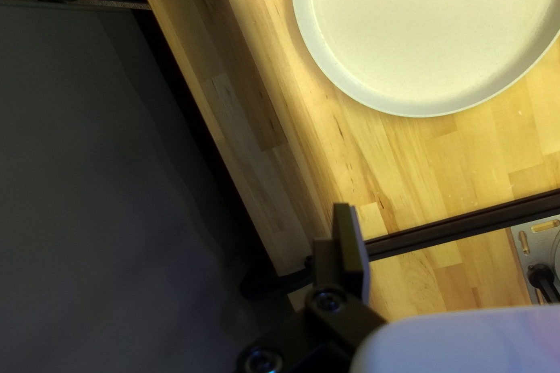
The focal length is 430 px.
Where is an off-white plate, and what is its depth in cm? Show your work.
Position in the image: (422, 54)
Opposite edges: (312, 55), (542, 55)
Size in pixels = 542 - 312 = 230 px
True size: about 21.4 cm
Distance from the camera = focal length * true size / size in pixels = 430 * 21.4 / 230 = 40.0 cm
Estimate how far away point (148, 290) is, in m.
0.48
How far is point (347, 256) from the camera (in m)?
0.11
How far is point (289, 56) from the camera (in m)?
0.45
